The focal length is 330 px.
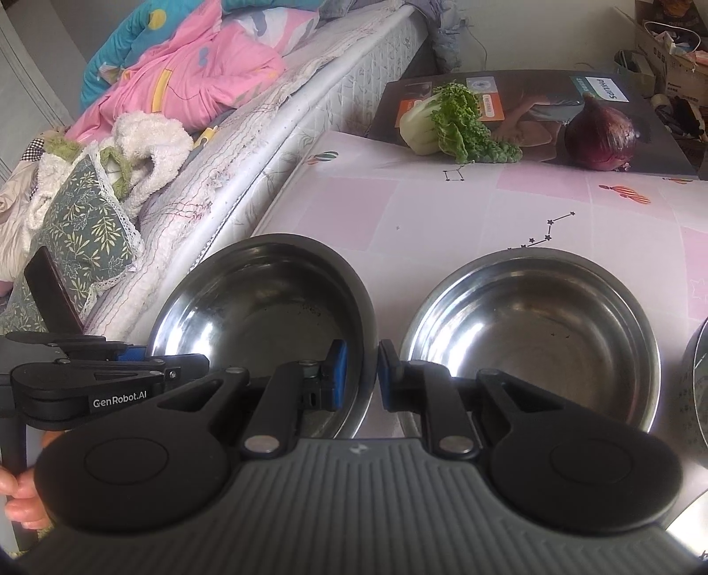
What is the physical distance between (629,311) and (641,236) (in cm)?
12.5

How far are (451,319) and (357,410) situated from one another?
10.9cm

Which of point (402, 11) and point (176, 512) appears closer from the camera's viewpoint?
point (176, 512)

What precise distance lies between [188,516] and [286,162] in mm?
602

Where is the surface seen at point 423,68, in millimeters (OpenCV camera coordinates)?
(270, -845, 1178)

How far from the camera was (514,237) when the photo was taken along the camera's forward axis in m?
0.272

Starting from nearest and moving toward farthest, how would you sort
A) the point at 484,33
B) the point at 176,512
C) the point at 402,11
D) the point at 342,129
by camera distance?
the point at 176,512 → the point at 342,129 → the point at 402,11 → the point at 484,33

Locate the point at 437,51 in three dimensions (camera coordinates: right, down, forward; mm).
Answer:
(359, -1005, 1242)

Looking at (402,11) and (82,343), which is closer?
(82,343)

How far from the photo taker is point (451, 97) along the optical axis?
1.263 ft

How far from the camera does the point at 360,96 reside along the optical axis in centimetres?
78.0

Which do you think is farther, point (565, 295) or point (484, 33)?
point (484, 33)

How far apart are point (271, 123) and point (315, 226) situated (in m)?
0.280

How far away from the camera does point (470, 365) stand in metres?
0.212

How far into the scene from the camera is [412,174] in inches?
14.55

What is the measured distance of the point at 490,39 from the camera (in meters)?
1.200

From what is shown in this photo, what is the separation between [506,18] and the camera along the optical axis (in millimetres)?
1069

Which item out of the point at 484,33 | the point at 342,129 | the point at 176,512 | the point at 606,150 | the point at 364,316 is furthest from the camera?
the point at 484,33

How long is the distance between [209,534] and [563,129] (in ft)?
1.811

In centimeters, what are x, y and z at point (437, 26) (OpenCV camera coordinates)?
(31.3, -96.7, 102.1)

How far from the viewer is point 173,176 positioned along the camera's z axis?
0.495 m

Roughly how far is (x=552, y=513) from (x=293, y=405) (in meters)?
0.060

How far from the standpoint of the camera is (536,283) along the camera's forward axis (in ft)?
0.675
